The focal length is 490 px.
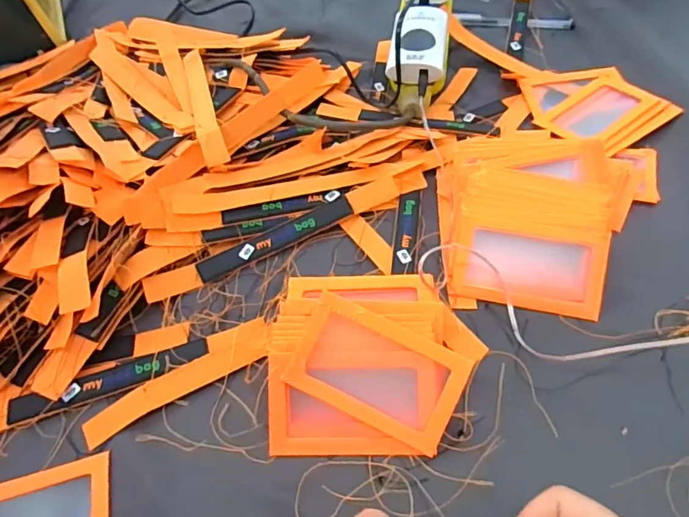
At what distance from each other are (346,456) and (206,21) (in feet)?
1.848

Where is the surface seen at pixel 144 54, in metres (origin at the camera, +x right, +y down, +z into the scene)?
(-0.240, -0.245, 0.581)

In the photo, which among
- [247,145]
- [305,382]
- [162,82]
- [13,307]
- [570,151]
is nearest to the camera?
[305,382]

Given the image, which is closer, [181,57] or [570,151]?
[570,151]

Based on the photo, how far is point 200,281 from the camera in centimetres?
39.2

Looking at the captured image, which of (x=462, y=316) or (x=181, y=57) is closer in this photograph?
(x=462, y=316)

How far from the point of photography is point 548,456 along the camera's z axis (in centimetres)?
29.5

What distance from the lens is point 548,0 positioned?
60.0 centimetres

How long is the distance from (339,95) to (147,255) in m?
0.258

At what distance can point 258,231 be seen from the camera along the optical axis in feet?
1.342

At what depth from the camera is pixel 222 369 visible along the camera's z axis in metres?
0.342

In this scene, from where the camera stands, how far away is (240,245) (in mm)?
404

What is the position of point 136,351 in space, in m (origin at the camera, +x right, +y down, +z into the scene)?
(-0.155, 0.069, 0.361)

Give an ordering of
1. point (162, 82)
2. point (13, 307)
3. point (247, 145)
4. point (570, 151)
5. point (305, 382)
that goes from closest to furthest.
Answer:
point (305, 382)
point (13, 307)
point (570, 151)
point (247, 145)
point (162, 82)

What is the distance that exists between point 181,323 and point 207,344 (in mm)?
31

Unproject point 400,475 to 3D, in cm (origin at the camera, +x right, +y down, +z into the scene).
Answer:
(3.4, 13.1, 29.4)

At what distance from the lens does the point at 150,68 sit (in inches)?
20.87

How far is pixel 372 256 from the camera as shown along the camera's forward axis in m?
0.391

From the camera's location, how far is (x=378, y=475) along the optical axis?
29.6 cm

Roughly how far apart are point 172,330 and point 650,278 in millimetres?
364

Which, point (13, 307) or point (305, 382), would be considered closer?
point (305, 382)

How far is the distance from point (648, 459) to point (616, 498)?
3.4 cm

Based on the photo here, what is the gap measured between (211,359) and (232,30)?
439mm
